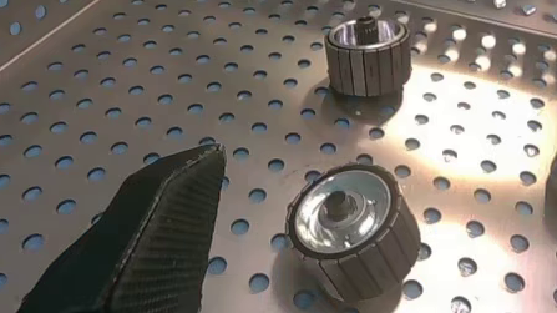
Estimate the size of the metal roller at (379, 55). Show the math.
Real size ≈ 3.3 cm
Edges: (327, 59), (410, 54)
Size in pixels = √((410 − 327)² + (59 − 54)²) = 83 px
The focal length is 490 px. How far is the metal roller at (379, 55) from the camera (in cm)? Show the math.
Depth = focal length × real size ÷ size in pixels = 490 × 3.3 ÷ 83 = 19.5 cm
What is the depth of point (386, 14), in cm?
24.6
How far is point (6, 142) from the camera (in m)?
0.181
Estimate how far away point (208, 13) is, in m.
0.242
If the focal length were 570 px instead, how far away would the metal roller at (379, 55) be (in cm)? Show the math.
Depth = focal length × real size ÷ size in pixels = 570 × 3.3 ÷ 83 = 22.7 cm
